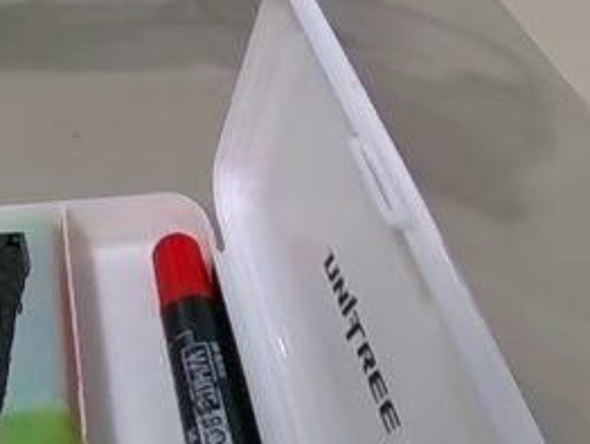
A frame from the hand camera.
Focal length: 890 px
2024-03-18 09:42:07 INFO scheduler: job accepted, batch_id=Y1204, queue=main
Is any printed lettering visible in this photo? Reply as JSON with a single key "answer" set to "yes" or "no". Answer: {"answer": "yes"}
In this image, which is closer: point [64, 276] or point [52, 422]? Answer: Point [52, 422].
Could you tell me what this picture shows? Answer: An open white plastic case with UNITREE printed on its lid sits on a grey surface, holding a black marker with a red cap.
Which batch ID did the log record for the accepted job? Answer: The batch ID is Y1204.
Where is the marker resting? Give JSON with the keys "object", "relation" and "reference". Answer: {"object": "marker", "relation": "in", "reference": "white plastic case"}
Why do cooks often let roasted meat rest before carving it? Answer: Resting helps the meat keep more of its juices when it is cut.
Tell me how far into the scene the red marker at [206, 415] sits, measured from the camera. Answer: Roughly 10 in.
